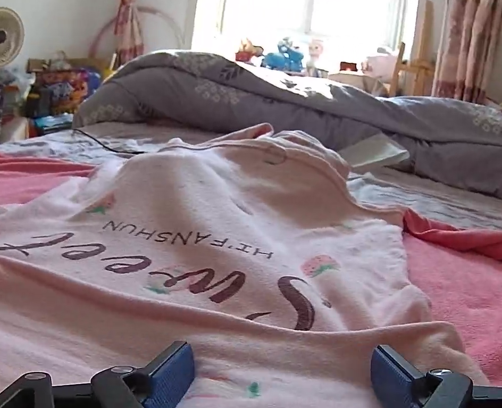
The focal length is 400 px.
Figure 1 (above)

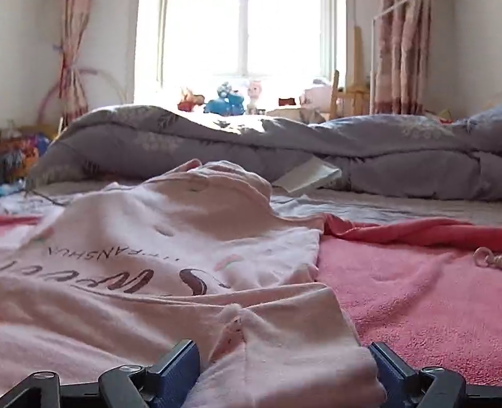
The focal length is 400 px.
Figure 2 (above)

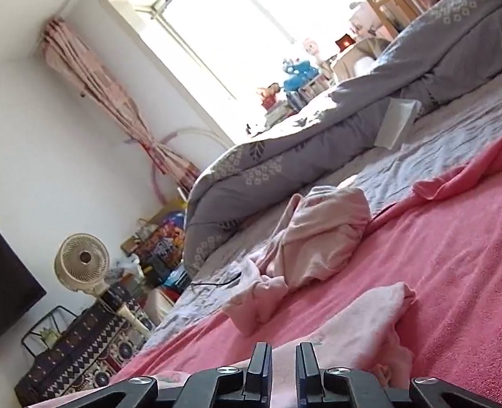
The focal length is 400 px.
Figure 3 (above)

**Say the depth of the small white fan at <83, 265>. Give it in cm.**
179.5 cm

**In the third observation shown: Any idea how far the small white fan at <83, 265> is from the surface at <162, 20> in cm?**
219.4 cm

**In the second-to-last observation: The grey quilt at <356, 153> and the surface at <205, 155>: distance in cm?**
40.0 cm

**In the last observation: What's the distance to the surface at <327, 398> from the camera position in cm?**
8.7 cm

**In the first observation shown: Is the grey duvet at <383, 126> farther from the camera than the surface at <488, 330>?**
Yes

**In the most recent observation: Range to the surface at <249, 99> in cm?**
317.1 cm

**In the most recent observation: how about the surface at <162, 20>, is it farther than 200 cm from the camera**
Yes

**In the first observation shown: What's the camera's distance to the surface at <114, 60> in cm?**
229.9 cm

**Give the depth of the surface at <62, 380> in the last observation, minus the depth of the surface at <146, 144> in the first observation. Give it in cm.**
62.3 cm

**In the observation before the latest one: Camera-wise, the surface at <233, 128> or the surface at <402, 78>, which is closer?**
The surface at <233, 128>

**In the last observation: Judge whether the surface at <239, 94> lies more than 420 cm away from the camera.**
No

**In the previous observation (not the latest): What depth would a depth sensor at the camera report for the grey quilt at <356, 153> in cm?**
101.4 cm

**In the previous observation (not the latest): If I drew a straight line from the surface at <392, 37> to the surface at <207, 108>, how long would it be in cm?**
155.1 cm

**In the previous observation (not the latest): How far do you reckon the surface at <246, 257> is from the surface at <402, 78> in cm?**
218.2 cm

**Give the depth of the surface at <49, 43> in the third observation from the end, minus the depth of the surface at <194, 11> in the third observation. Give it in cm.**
-98.6 cm

